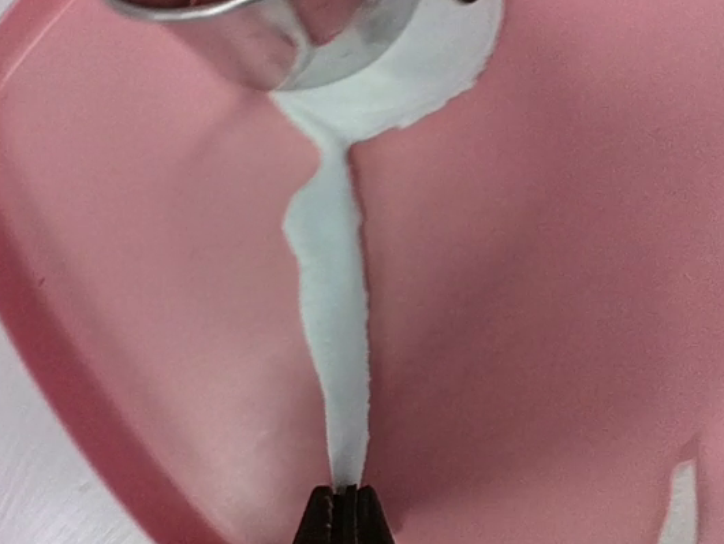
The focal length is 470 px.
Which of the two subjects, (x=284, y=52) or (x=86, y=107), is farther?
(x=86, y=107)

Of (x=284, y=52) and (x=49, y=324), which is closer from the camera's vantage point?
(x=284, y=52)

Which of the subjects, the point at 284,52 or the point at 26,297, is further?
the point at 26,297

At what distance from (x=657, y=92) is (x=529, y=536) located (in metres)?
0.11

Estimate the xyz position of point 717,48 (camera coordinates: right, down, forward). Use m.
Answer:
(0.089, -0.055, 0.085)

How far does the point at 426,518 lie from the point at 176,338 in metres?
0.07

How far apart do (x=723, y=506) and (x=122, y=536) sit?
165 mm

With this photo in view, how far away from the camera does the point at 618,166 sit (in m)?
0.09

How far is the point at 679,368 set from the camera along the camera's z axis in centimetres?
9.0

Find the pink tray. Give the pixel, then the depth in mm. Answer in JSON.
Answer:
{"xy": [581, 279], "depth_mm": 91}

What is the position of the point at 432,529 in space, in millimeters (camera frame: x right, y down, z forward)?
(16, 59, 96)

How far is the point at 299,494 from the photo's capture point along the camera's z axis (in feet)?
0.32

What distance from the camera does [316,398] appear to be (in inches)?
3.81

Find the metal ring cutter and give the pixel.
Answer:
(267, 19)

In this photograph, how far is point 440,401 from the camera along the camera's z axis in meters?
0.10

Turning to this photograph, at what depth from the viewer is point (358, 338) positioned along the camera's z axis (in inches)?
3.75

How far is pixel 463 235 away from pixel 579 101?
3.9 cm

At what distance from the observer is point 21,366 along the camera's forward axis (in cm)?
10.7

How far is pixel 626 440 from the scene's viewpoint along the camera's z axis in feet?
0.30
